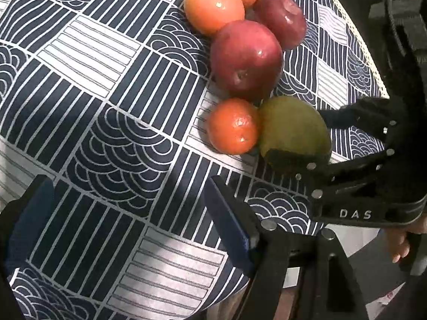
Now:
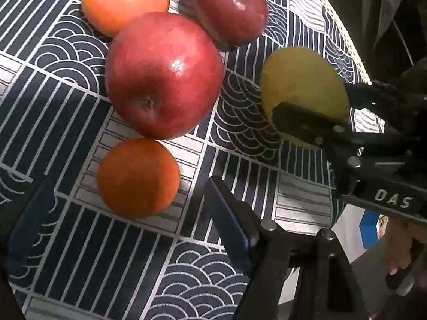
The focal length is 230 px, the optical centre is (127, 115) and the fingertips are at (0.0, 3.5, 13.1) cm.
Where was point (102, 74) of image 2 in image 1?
[199, 60]
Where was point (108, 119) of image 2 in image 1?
[205, 91]
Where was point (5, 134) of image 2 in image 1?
[132, 93]
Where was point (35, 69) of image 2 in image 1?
[151, 50]
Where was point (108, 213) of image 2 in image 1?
[208, 157]
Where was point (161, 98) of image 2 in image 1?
[253, 73]
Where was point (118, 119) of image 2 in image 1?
[213, 91]
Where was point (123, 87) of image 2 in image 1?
[229, 65]
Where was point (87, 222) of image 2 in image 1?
[193, 163]
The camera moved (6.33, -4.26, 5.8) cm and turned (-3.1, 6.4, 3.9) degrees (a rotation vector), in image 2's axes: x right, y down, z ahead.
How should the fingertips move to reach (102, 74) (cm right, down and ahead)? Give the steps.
Match in image 1: (199, 60)
Lens distortion: too large to triangulate
Depth ≈ 17.0 cm
Right of the camera = (x - centre x) × depth / focal length = (102 - 127) × 17.0 / 230 = -1.8 cm
Down from the camera = (y - centre y) × depth / focal length = (74 - 115) × 17.0 / 230 = -3.0 cm
Offset = (right, down, depth) - fingertips = (-1.8, -3.0, 17.0) - (0.0, 3.5, 13.1) = (-1.8, -6.5, 3.9) cm
Would the fingertips close on that exact spot? no
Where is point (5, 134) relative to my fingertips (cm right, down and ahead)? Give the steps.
Match in image 1: (132, 93)
Lens distortion: too large to triangulate
Depth ≈ 14.1 cm
Right of the camera ≈ -8.3 cm
Down from the camera ≈ 1.3 cm
Offset = (right, down, depth) - fingertips = (-8.3, 1.3, 14.1) - (0.0, 3.5, 13.1) = (-8.3, -2.2, 1.0) cm
Would the fingertips close on that exact spot? no
